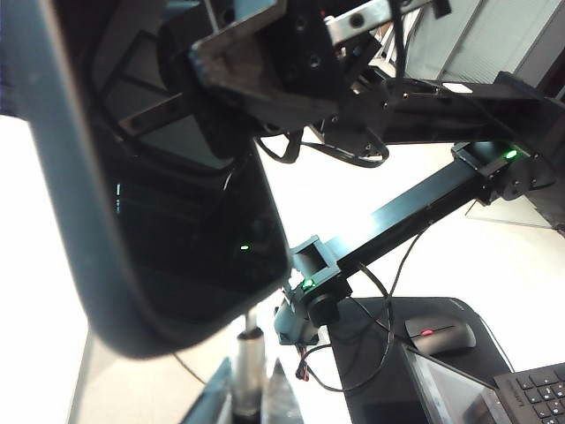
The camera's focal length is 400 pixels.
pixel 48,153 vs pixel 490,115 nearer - Pixel 48,153.
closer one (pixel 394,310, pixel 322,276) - Pixel 322,276.
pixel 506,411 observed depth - 22 inches.
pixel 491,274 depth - 88 inches.
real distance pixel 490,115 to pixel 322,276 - 10 inches.
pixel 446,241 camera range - 93 inches.
